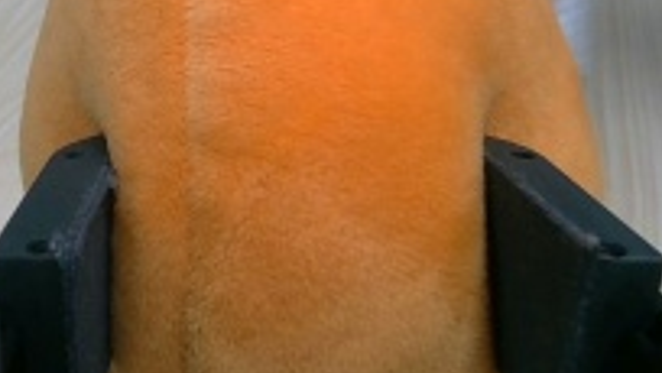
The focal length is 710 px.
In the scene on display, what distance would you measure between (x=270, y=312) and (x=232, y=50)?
0.03m

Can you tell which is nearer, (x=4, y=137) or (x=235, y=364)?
(x=235, y=364)

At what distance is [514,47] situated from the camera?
0.10 metres

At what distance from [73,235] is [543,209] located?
0.159 ft

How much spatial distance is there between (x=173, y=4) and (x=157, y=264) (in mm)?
31

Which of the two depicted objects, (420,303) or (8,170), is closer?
(420,303)

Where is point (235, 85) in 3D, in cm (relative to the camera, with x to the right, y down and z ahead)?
(-1.1, -1.1, 7.8)

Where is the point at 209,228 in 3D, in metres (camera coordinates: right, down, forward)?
(-0.013, 0.005, 0.077)

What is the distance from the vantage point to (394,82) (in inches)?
3.26

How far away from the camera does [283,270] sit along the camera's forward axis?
0.08 metres

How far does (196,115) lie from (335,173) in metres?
0.02

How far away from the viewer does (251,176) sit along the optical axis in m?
0.08

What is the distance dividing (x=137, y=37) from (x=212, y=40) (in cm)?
1.0

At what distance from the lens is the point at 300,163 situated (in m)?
0.08

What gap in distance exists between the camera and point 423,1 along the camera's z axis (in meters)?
0.09

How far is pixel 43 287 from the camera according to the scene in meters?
0.07

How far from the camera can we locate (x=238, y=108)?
0.255ft

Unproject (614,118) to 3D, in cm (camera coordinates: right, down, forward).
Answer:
(9.3, -2.3, 24.8)

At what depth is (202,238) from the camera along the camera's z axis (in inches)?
3.01

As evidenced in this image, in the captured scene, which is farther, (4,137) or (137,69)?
(4,137)

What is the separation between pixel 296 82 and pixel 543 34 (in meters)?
0.05
